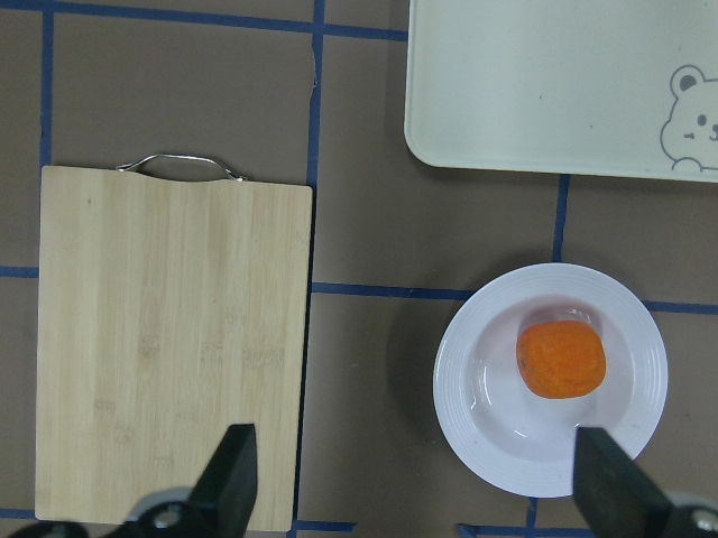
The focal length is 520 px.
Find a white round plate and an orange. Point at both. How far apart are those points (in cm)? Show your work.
White round plate: pixel (512, 436), depth ≈ 51.2 cm
Orange: pixel (559, 353), depth ≈ 44.9 cm
Offset across the image ≈ 9.5 cm
Depth offset = 51.2 − 44.9 = 6.3 cm
Total distance = √(offset across the image² + depth offset²) = √(9.5² + 6.3²) = 11.4 cm
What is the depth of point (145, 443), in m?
0.51
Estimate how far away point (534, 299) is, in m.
0.49
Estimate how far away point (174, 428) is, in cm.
50.5
